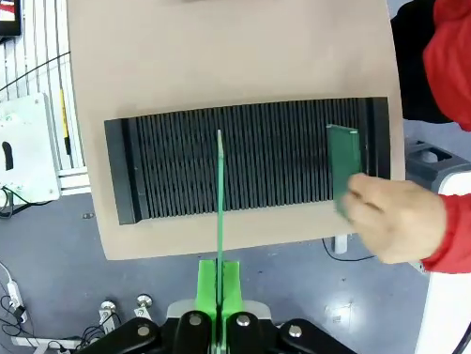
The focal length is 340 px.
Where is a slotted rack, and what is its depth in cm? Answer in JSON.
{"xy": [241, 169], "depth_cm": 56.9}
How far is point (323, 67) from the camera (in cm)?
54.9
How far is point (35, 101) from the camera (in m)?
0.675
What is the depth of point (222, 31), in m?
0.536
